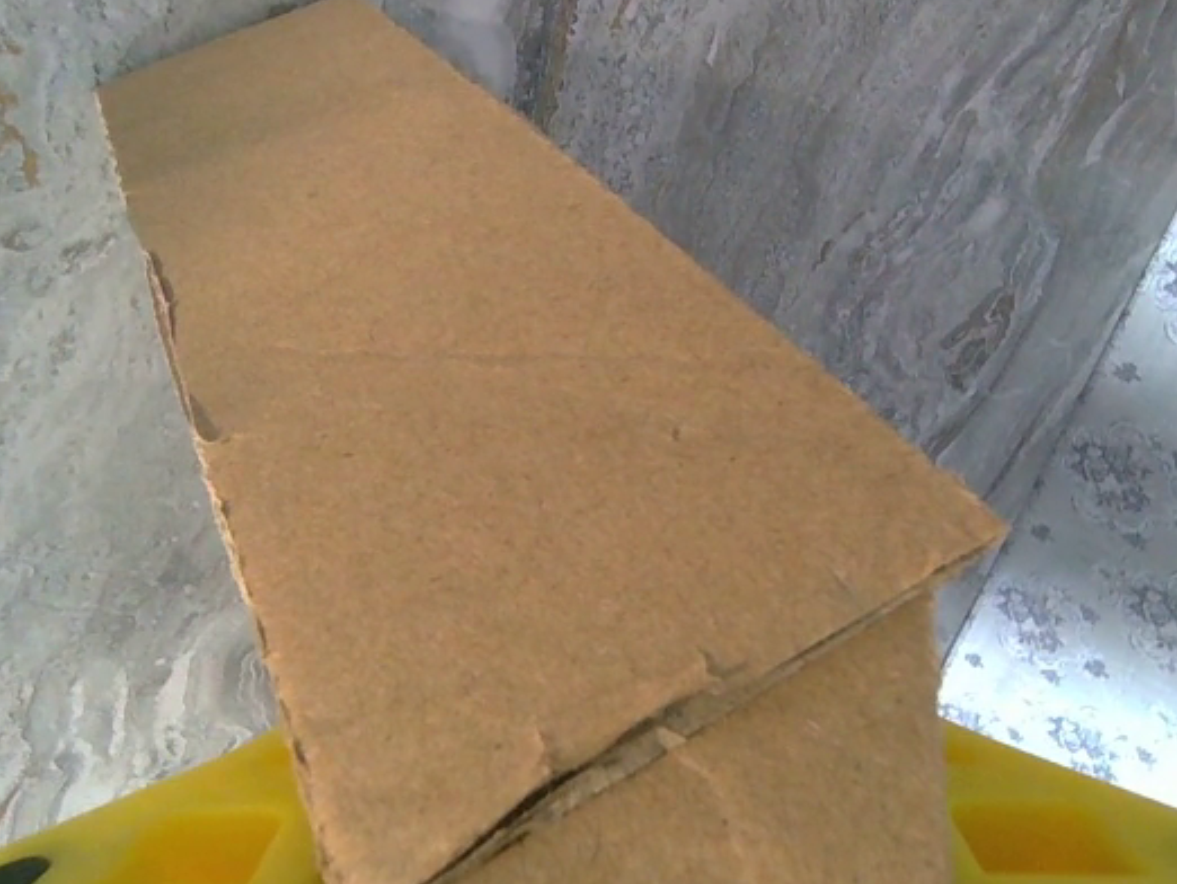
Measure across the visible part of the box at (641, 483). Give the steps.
Real size: about 5.9 cm
Endpoints: (246, 599), (876, 415)
Apparent size = sqrt((876 - 246)^2 + (599 - 415)^2) = 656 px
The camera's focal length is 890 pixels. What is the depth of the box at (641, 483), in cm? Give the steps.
Distance from the camera = focal length * real size / apparent size = 890 * 5.9 / 656 = 8.0 cm
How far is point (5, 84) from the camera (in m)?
0.149
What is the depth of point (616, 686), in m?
0.066
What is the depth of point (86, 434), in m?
0.190
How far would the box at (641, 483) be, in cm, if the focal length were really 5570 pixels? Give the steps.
Distance from the camera = focal length * real size / apparent size = 5570 * 5.9 / 656 = 50.1 cm
